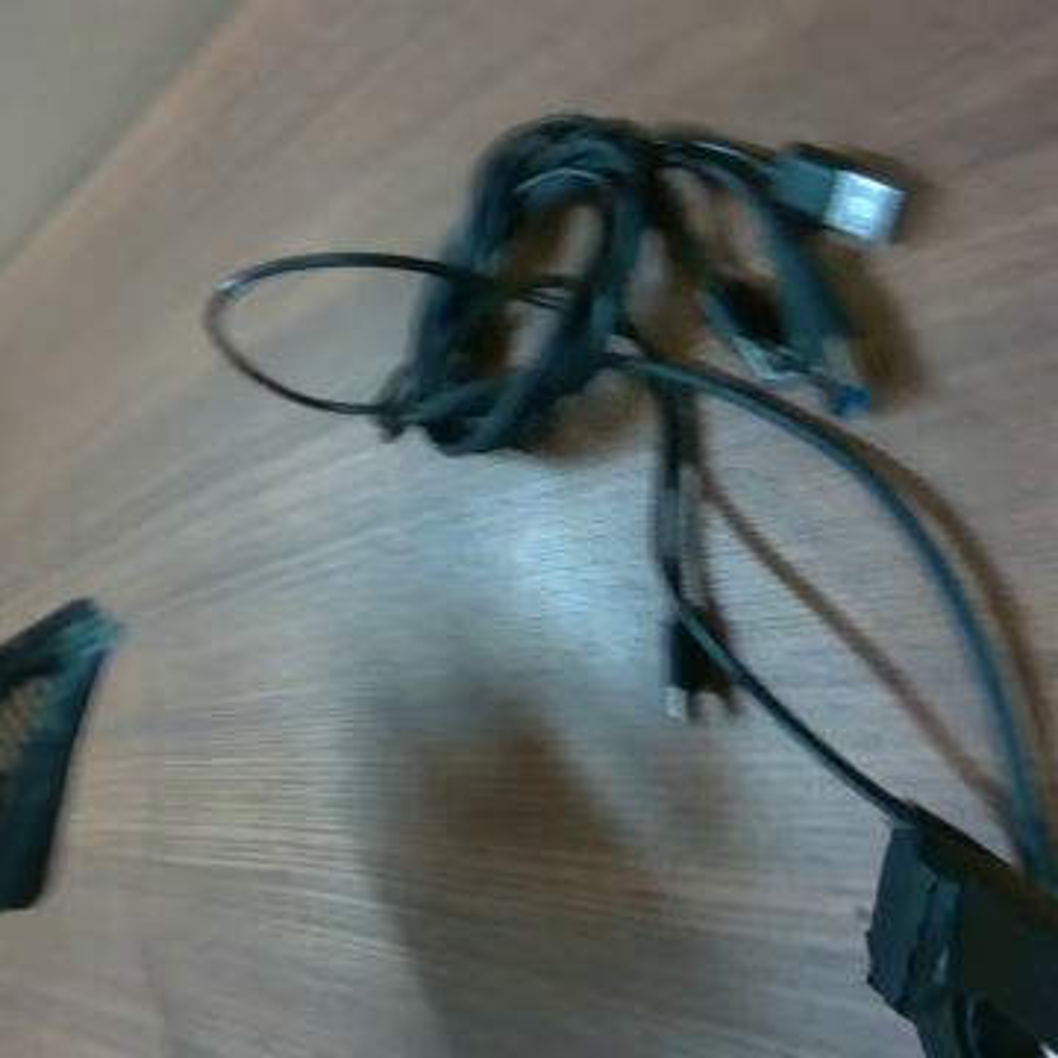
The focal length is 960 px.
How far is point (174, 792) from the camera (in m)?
0.386
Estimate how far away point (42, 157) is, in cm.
55.9
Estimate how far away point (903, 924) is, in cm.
9.3
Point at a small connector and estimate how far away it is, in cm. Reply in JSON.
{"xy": [821, 189], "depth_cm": 20.4}
